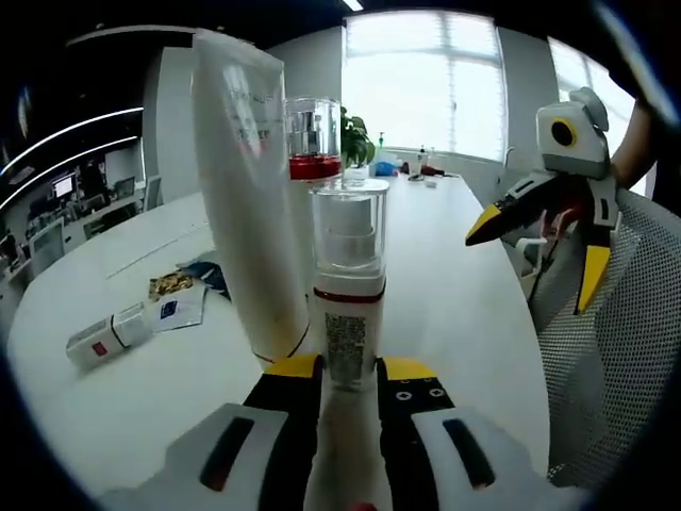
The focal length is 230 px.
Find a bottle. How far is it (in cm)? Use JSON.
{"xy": [348, 210], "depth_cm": 6.8}
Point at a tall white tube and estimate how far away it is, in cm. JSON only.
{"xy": [237, 82], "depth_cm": 5.5}
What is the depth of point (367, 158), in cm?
97.7
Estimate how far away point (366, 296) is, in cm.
8.1
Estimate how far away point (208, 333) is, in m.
0.16
